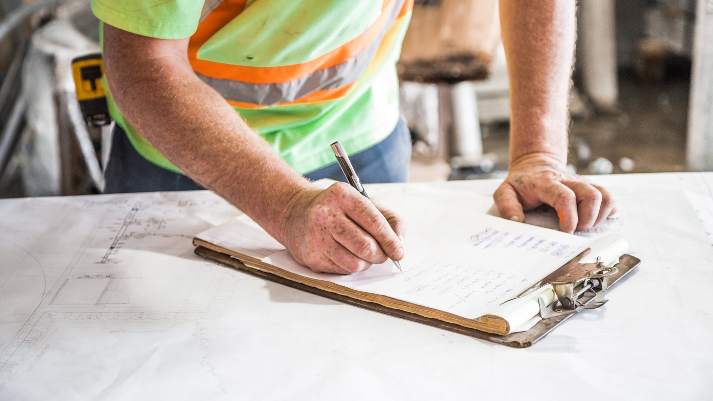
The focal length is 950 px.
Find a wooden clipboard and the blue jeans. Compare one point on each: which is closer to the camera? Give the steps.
Wooden clipboard: at (508, 339), depth ≈ 73.5 cm
Blue jeans: at (162, 178), depth ≈ 111.8 cm
Compare the depths: 73.5 < 111.8
Closer to the camera: wooden clipboard
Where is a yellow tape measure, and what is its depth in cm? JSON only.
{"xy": [90, 89], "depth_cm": 109.7}
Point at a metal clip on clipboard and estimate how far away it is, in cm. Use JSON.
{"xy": [575, 287], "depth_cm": 77.8}
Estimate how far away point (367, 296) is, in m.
0.799
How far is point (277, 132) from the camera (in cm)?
108.8
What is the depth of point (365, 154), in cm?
117.0
